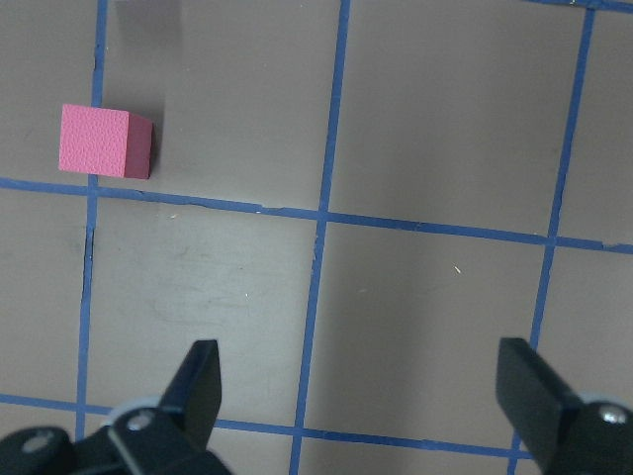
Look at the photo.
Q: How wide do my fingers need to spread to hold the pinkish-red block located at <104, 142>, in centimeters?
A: I'd put it at 5.8 centimeters.
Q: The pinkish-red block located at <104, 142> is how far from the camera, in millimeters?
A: Maybe 404 millimeters.
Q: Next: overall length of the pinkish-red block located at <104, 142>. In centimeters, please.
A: It's 8.1 centimeters long.
